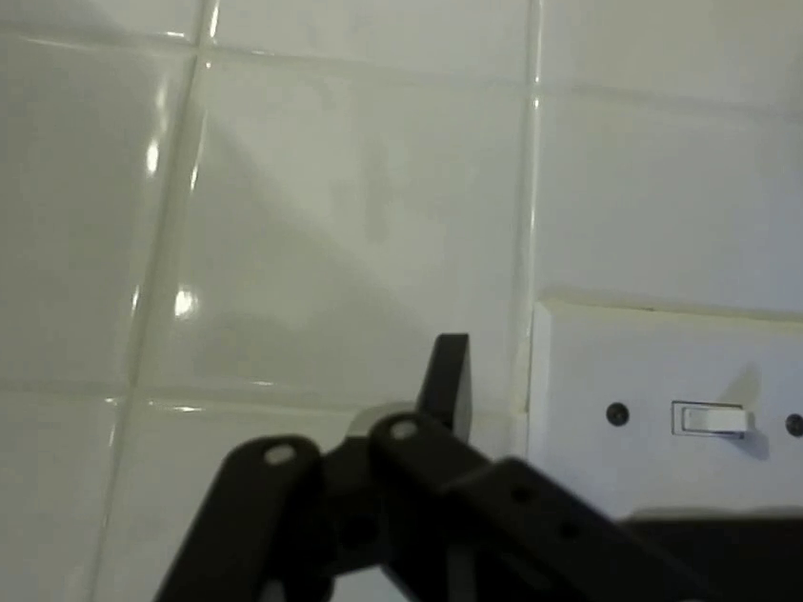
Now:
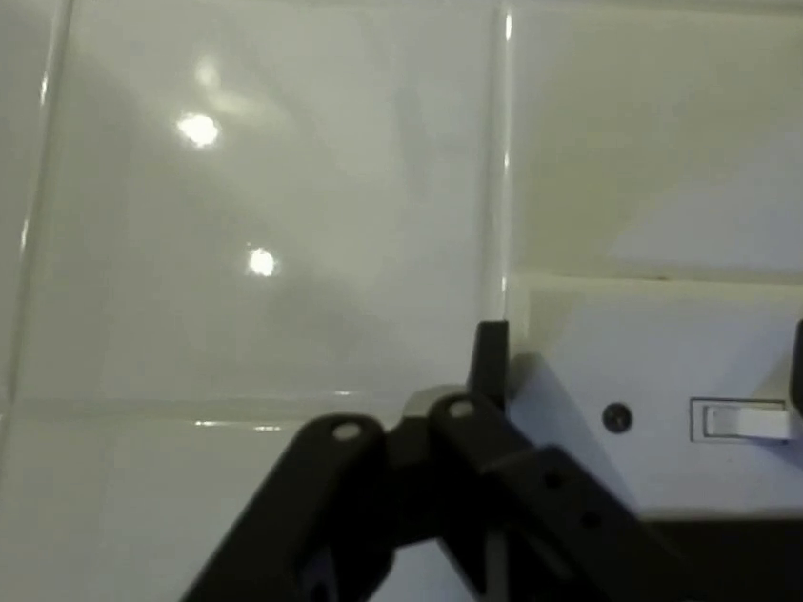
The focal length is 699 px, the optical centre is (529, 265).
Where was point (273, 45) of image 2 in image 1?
[354, 113]
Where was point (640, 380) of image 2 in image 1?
[634, 386]
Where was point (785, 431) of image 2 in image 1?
[743, 428]
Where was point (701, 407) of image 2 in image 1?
[680, 408]
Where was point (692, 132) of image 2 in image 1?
[674, 199]
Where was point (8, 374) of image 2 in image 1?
[129, 364]
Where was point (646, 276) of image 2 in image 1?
[638, 307]
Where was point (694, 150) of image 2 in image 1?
[675, 212]
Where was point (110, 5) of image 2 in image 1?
[223, 74]
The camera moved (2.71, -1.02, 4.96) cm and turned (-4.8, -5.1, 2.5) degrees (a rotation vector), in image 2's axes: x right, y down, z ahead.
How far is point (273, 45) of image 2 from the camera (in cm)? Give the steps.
Same point in image 1: (354, 113)
Lens distortion: small
Without the rotation = (354, 113) rotated by (4.8, 5.1, -2.5) degrees = (408, 60)
Disparity in x = 408 - 273 = 135 px
Pixels from centre = 408 - 529 = -121 px
Depth = (focal length * move right - pixels from centre * move ahead) / disparity = (699 * 2.71 - (-121) * 4.96) / 135 = (1894.29 - (-600.16)) / 135 = 2494.45 / 135 = 18.5 cm
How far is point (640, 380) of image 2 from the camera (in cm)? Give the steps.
Same point in image 1: (634, 386)
Lens distortion: small
Without the rotation = (634, 386) rotated by (4.8, 5.1, -2.5) degrees = (701, 322)
Disparity in x = 701 - 640 = 61 px
Pixels from centre = 701 - 529 = 172 px
Depth = (focal length * move right - pixels from centre * move ahead) / disparity = (699 * 2.71 - 172 * 4.96) / 61 = (1894.29 - 853.12) / 61 = 1041.17 / 61 = 17.1 cm
